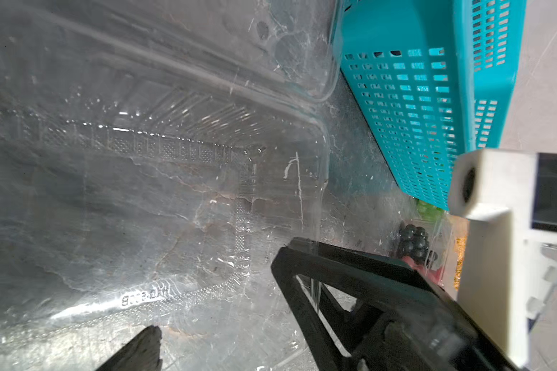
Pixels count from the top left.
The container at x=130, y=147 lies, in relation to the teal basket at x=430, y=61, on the left side of it in the image.
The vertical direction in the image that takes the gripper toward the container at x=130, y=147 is up.
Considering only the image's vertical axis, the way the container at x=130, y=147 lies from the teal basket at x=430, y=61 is down.
